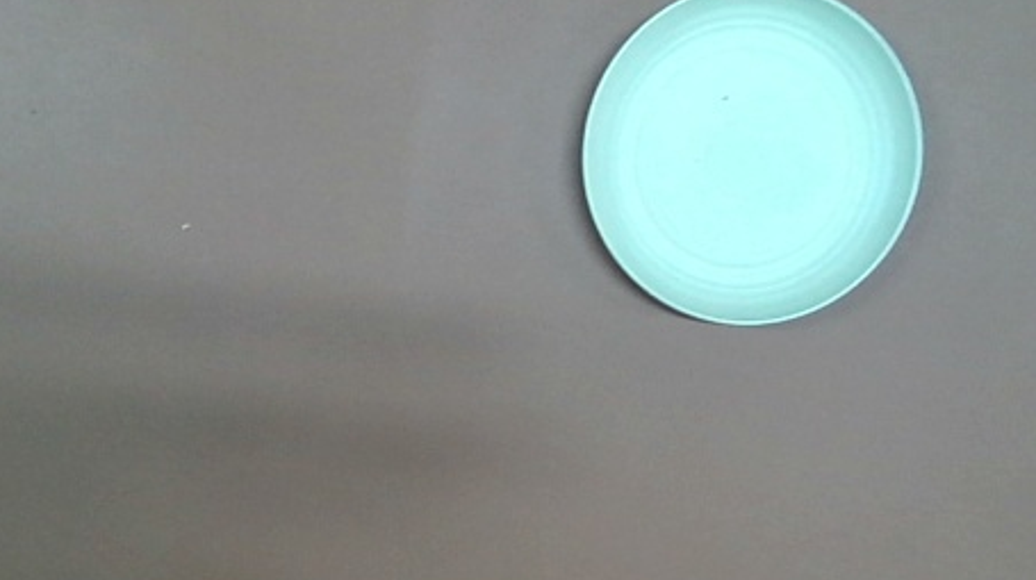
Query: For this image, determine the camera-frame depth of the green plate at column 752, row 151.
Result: 59.8 cm
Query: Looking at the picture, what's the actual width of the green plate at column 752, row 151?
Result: 22.5 cm
